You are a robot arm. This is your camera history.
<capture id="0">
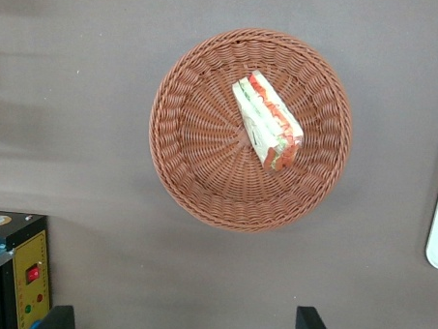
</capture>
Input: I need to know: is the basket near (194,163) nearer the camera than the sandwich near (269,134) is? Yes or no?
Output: No
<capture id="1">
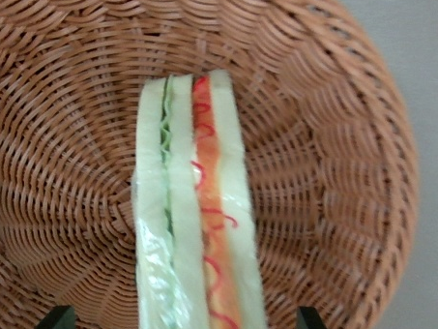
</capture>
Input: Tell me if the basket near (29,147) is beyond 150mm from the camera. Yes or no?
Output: Yes
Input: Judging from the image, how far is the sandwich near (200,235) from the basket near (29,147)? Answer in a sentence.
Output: The estimated distance from the basket near (29,147) to the sandwich near (200,235) is 136mm.
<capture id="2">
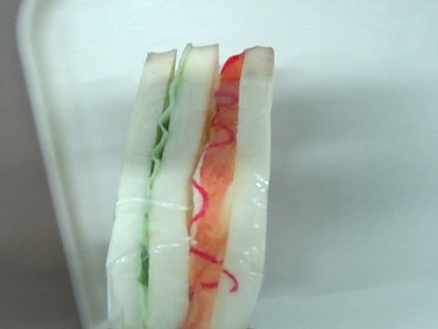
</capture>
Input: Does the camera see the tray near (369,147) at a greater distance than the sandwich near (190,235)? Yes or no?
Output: Yes
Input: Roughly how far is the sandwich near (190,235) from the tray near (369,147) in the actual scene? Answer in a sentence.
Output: The distance separating the sandwich near (190,235) and the tray near (369,147) is roughly 151mm.
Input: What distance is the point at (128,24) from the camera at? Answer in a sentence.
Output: Judging by eye, the point at (128,24) is 192mm from the camera.
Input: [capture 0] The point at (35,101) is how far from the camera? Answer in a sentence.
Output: The range from the camera to the point at (35,101) is 622mm.
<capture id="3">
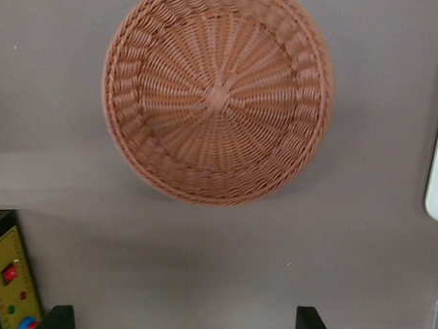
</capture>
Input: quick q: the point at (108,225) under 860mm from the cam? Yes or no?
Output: Yes
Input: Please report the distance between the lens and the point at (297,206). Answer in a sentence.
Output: The z-distance from the camera to the point at (297,206) is 580mm.
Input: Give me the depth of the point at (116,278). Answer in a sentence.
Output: From where the picture was taken, the point at (116,278) is about 635mm away.
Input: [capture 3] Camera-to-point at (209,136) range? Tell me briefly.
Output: From the lens, the point at (209,136) is about 547mm away.
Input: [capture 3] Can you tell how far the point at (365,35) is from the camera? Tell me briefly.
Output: The camera is separated from the point at (365,35) by 505mm.
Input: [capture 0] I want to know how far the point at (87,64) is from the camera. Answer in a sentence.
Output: The camera sees the point at (87,64) at a depth of 607mm.
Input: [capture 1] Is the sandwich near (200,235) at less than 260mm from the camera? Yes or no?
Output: Yes
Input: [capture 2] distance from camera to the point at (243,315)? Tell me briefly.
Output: The depth at the point at (243,315) is 99mm.
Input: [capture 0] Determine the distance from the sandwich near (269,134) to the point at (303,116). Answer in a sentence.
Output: Taking depth into account, the sandwich near (269,134) and the point at (303,116) are 124mm apart.
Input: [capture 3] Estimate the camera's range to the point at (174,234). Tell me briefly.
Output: The point at (174,234) lies at roughly 605mm from the camera.
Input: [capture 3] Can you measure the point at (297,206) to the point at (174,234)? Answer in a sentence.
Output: The segment joining the point at (297,206) and the point at (174,234) has a length of 201mm.
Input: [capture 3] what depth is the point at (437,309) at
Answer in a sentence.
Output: Along the camera's viewing axis, the point at (437,309) is 623mm out.
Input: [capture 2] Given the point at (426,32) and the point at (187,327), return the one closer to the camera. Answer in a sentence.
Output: Comparing the point at (426,32) with the point at (187,327), the nearer to the camera is the point at (187,327).
